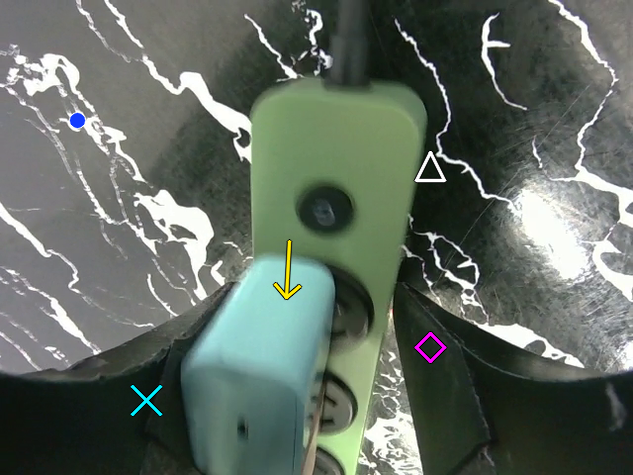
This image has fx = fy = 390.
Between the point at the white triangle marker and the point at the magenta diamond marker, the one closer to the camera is the point at the magenta diamond marker.
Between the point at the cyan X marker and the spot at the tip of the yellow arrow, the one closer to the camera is the point at the cyan X marker.
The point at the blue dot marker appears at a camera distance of 6.5 inches.
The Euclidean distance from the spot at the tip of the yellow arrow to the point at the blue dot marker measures 5.2 inches.
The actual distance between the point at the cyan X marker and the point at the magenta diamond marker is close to 2.6 inches.
